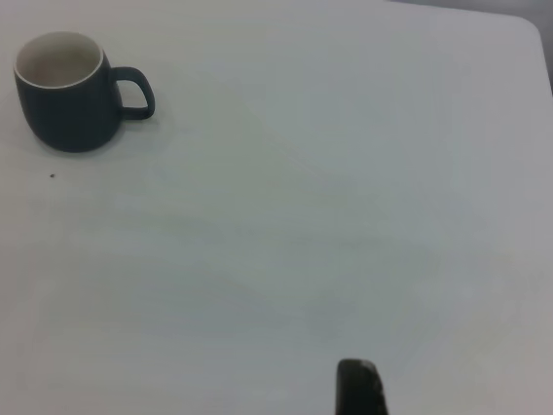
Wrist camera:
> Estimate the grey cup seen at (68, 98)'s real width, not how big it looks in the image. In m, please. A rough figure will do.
0.10 m
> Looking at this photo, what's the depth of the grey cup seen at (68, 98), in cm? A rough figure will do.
54 cm
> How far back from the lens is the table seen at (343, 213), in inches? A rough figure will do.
23 in
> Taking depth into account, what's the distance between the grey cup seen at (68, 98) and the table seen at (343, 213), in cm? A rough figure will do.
28 cm
